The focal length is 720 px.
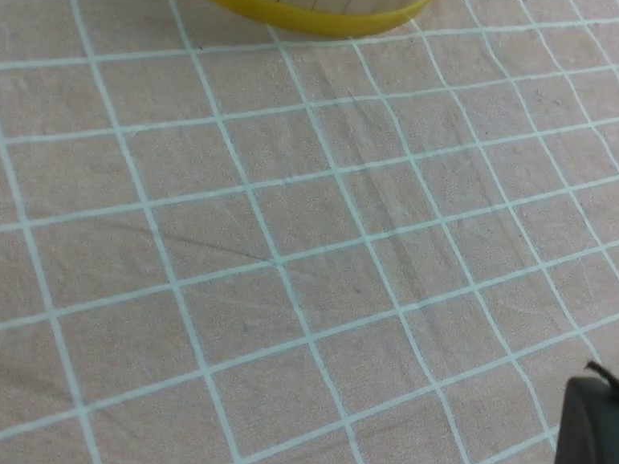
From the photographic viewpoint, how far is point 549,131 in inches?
18.07

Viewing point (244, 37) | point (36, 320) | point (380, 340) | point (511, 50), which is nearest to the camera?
point (36, 320)

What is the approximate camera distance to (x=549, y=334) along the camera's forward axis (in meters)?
0.372

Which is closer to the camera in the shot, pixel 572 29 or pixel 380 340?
pixel 380 340

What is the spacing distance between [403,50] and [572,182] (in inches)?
5.23

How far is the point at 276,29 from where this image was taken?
0.404 m

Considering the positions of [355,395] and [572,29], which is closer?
[355,395]

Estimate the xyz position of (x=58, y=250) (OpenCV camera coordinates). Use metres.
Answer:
(-0.100, 0.007, 0.300)

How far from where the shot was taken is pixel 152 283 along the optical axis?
307mm

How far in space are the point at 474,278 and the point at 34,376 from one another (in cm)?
21.3

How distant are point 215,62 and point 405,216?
125mm

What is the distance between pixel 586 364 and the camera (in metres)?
0.370

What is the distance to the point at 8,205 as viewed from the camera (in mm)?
302

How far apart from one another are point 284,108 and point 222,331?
0.131m

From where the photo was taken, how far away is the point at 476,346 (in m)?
0.351

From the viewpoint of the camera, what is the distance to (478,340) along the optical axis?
35.3 cm

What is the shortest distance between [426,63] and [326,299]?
18.5 cm

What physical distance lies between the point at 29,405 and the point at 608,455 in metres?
0.228

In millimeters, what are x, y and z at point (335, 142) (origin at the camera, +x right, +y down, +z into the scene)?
(14, -47, 383)

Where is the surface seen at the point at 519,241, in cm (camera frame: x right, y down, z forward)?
(11.7, 0.5, 39.8)

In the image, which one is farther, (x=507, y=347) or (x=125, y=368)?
(x=507, y=347)

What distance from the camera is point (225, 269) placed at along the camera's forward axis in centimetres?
32.3

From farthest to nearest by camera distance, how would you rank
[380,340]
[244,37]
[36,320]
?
[244,37] > [380,340] > [36,320]
